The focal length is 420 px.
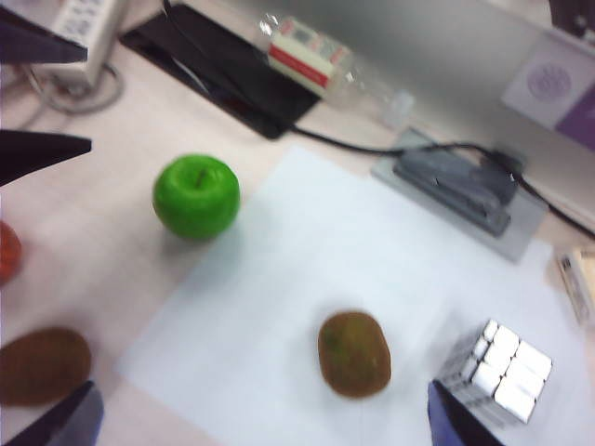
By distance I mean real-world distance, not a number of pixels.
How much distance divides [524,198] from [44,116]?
554 mm

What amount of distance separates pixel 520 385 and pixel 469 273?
0.427ft

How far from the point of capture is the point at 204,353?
37.3cm

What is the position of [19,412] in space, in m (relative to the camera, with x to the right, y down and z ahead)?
(-0.227, 0.153, 0.337)

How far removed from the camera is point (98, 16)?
0.517 m

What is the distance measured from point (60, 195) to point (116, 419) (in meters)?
0.231

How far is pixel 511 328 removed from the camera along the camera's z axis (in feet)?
1.340

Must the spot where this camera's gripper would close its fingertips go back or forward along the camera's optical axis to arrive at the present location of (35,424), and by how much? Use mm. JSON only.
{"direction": "back", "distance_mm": 19}

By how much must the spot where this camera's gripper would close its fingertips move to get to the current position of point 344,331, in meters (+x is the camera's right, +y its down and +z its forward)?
(0.043, 0.052, 0.250)

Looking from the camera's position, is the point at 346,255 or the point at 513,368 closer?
the point at 513,368

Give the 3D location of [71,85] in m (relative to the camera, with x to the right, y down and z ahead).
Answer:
(-0.265, -0.156, 0.486)

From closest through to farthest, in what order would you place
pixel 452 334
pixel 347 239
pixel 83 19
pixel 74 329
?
pixel 74 329
pixel 452 334
pixel 347 239
pixel 83 19

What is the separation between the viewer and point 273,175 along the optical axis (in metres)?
0.473

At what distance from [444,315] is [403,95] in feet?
0.813

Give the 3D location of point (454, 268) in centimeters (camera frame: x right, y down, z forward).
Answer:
(15.5, 4.8, 43.5)

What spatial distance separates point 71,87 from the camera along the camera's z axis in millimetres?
489

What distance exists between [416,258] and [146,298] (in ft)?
0.879

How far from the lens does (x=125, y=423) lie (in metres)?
0.341

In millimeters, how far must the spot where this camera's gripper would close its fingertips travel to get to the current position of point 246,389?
288

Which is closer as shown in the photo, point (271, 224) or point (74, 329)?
point (74, 329)

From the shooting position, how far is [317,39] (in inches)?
19.45

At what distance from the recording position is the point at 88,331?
0.374 m

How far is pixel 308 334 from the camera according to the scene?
0.388 m

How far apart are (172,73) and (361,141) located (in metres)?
0.251

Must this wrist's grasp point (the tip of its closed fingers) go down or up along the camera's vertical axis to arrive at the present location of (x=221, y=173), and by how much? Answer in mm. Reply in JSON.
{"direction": "up", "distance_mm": 82}

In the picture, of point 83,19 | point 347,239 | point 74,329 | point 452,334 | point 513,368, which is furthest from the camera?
point 83,19
